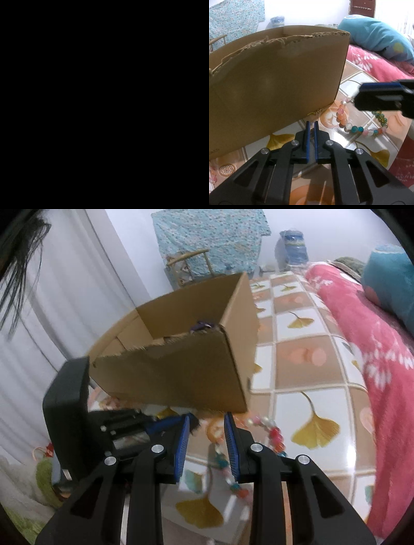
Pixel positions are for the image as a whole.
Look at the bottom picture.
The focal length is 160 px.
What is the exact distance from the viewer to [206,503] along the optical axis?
0.123 metres

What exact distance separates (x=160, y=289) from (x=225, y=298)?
1.714m

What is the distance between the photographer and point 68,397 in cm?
6.3

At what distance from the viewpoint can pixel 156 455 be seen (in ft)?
0.233

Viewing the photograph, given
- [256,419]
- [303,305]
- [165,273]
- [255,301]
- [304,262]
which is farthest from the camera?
[165,273]

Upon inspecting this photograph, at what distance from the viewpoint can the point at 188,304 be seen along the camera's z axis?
33.2cm

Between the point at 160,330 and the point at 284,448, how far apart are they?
397mm

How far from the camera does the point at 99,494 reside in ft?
0.136

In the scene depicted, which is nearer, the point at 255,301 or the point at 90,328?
the point at 255,301

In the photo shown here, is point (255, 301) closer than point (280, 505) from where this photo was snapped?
No

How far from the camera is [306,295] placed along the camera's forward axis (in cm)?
28.3

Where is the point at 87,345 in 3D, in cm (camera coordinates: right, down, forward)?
(-103.2, -30.3, 110.7)

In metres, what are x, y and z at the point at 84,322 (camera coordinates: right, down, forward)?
(-1.064, -0.511, 1.032)

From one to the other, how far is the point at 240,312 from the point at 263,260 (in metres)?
1.833

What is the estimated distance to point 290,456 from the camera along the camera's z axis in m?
0.124

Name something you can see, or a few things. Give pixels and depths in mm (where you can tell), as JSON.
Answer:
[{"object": "red floral bedspread", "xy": [375, 354]}, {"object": "chair", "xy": [188, 255], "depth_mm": 1218}]

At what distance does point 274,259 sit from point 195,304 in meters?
1.709

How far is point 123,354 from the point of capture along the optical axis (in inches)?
6.33
